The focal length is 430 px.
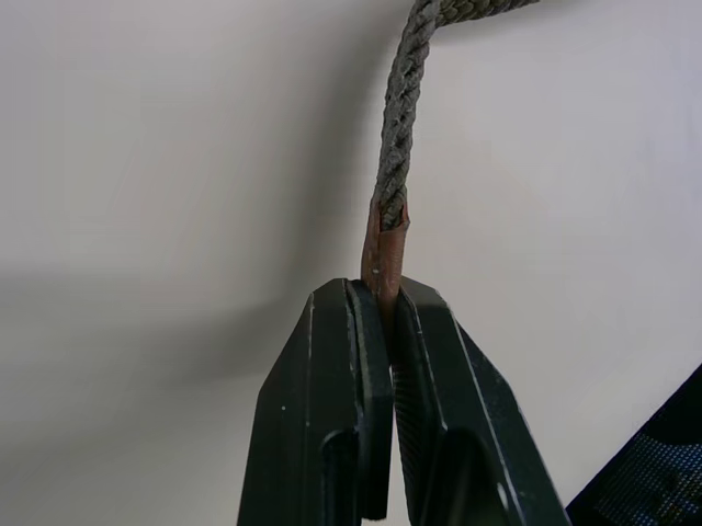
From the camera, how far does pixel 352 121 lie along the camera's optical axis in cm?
11.1

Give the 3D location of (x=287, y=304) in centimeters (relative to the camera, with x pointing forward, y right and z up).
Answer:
(11.4, -1.6, -1.1)

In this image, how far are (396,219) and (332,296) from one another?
18mm

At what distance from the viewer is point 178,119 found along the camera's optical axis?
9.5 centimetres

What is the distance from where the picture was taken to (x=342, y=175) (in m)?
0.113

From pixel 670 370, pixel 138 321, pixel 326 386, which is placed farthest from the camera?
pixel 670 370

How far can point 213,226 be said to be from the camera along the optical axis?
0.103 m

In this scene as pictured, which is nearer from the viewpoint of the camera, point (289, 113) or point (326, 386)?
point (326, 386)

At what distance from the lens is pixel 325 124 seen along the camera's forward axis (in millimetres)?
109

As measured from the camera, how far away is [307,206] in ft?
0.365

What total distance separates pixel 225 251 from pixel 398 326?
0.051 m

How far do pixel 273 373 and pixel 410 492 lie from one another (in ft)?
0.093

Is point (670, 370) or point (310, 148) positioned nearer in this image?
point (310, 148)

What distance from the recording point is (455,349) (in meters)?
0.067

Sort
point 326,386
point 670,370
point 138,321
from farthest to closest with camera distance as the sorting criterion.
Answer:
1. point 670,370
2. point 138,321
3. point 326,386

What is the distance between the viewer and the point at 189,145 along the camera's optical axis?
0.097 m

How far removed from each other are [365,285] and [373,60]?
0.205 feet

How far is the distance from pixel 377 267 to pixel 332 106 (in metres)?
0.050

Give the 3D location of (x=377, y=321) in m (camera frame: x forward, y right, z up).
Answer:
(0.072, 0.005, -0.010)

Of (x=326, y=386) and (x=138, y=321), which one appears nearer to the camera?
(x=326, y=386)

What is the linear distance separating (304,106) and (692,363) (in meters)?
0.218

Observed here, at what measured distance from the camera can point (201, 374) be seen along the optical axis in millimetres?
107

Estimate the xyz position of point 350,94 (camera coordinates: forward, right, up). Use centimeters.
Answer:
(10.9, 0.0, 4.2)
